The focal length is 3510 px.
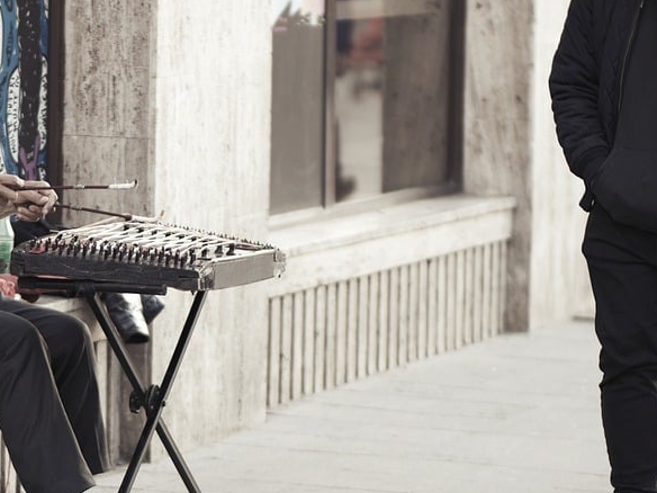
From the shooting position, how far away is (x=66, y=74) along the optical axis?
38.9 ft

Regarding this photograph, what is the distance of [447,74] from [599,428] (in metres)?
4.81

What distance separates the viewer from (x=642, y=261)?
920 cm

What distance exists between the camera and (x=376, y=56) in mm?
16497

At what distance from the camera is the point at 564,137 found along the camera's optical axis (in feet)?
30.5

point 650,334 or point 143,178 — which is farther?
point 143,178

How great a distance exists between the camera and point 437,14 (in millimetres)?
17373

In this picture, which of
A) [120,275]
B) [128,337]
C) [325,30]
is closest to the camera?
[120,275]

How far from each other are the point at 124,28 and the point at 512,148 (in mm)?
5858

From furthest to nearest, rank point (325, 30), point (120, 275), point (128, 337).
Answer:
point (325, 30), point (128, 337), point (120, 275)

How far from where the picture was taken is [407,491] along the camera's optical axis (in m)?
11.0

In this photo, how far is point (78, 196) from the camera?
39.0 feet

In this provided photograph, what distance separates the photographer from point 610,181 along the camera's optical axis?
9.05 meters

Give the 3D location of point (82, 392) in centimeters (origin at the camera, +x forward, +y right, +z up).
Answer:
(965, -68, -40)

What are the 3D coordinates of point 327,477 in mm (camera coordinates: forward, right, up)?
(11380, -2, -749)

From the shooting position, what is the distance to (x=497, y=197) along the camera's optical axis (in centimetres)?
1727

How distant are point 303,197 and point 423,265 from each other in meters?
0.94

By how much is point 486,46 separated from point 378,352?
2.69m

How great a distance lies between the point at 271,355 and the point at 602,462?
6.84 feet

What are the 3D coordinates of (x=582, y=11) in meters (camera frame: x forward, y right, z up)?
(9.31, 0.67, 0.62)

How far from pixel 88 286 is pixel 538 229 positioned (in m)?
8.51

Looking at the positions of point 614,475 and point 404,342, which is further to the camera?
point 404,342

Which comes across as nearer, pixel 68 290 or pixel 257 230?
pixel 68 290
